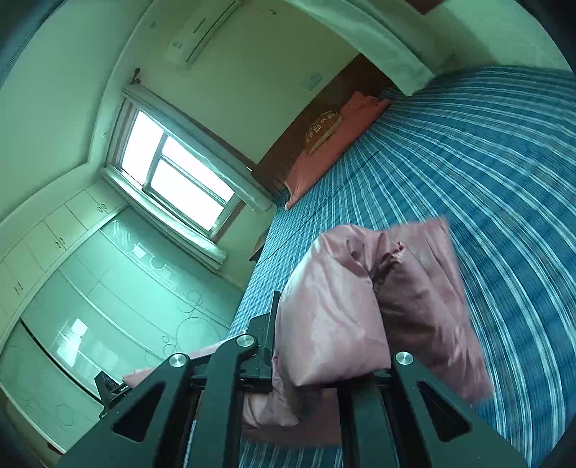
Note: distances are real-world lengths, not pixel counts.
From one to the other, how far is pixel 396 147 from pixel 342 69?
118.0 cm

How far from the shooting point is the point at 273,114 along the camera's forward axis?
161.5 cm

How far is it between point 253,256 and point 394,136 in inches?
64.12

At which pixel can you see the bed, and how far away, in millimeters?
(468, 187), 276 millimeters

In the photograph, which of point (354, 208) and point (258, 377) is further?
point (354, 208)

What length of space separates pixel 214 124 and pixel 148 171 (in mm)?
1123

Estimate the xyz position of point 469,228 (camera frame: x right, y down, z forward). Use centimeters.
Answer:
(26.0, -1.9, 24.2)

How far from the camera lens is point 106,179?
2.012m

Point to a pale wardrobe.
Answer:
(90, 288)

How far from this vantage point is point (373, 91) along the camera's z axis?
1261 mm

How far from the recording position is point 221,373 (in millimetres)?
60

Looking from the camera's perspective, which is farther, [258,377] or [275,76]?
[275,76]

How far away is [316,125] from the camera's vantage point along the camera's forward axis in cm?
129.0

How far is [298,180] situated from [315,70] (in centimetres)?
94.9

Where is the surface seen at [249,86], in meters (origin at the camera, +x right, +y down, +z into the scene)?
(-0.346, -1.294, 1.502)

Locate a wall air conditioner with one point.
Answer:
(202, 28)

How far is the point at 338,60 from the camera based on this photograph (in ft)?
4.107

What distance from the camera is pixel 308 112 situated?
4.874 feet

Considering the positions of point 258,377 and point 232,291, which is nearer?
point 258,377

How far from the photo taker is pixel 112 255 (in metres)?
1.827
